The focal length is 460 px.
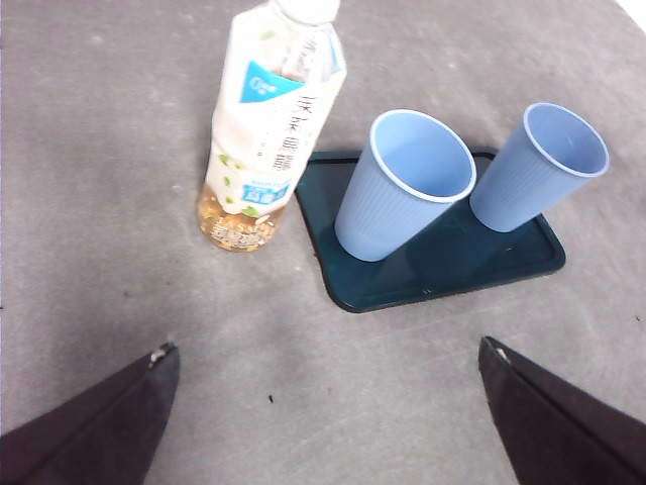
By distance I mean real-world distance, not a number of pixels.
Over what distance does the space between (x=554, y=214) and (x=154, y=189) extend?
413 millimetres

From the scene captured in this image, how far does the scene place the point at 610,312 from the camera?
1.499 ft

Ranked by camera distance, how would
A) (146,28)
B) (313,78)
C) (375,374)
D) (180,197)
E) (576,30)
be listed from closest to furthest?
1. (313,78)
2. (375,374)
3. (180,197)
4. (146,28)
5. (576,30)

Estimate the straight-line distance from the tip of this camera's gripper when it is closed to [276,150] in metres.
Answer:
0.167

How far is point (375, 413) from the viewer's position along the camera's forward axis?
330 mm

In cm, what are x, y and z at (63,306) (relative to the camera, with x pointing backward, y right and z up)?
(-30.2, -17.5, -4.2)

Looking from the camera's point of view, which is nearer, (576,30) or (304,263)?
(304,263)

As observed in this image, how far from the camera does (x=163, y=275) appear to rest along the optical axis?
33.3cm

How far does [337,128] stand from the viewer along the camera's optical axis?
472 mm

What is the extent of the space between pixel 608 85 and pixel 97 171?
2.386ft

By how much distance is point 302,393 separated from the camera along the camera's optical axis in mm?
321

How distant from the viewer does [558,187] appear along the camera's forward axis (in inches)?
15.30

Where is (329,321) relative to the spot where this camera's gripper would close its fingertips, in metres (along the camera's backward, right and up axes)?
(-0.232, -0.002, -0.031)

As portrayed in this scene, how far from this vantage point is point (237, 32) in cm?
23.3

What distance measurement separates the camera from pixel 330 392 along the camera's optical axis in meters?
0.327

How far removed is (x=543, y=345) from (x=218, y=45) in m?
0.430

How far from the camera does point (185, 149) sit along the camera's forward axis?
0.395 m

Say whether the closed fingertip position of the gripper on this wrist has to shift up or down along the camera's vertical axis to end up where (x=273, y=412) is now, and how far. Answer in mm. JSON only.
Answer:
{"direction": "down", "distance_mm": 84}

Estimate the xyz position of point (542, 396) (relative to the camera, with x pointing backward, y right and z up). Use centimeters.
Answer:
(-9.0, 4.1, -3.0)

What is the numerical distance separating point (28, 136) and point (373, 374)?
1.058 feet

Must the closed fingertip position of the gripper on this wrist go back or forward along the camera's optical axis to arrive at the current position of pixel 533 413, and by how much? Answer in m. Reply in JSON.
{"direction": "back", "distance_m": 0.029}

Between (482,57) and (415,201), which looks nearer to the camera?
(415,201)

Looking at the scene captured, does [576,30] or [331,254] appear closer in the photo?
[331,254]

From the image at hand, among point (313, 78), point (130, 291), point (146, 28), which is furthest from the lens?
point (146, 28)

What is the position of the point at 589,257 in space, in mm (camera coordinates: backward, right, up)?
(-491, 276, -15)

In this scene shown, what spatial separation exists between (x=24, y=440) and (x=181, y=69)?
0.427m

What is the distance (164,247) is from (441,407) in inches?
9.51
